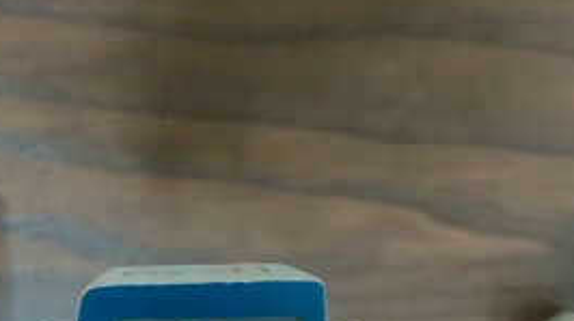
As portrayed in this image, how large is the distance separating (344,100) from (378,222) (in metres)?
0.030

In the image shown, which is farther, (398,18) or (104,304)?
(398,18)

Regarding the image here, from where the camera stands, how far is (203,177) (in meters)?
0.159

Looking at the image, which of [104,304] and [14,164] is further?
[14,164]

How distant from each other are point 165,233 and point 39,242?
28 mm

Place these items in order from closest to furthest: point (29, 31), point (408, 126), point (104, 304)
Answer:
point (104, 304), point (29, 31), point (408, 126)

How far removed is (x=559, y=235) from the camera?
0.180 metres

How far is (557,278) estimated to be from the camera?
0.181 meters

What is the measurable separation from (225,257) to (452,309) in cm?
5.6

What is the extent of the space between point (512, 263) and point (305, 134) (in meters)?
0.060

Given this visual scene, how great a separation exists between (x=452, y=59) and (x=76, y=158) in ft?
0.298

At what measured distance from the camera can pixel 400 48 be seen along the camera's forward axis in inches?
6.61

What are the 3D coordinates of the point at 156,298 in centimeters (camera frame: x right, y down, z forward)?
(-1.5, 1.6, 8.1)

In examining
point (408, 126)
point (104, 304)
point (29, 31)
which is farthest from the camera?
point (408, 126)

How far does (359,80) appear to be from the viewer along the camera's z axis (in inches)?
6.55

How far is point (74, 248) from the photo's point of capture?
0.154 m

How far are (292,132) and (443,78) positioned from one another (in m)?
0.039

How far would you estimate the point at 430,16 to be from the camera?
0.169 m

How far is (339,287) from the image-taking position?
168 millimetres

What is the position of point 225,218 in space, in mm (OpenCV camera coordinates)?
(-15, 13, 161)

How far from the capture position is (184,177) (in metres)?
0.158

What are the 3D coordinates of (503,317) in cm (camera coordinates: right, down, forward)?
(5.1, 3.8, 17.8)

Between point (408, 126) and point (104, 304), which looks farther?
point (408, 126)
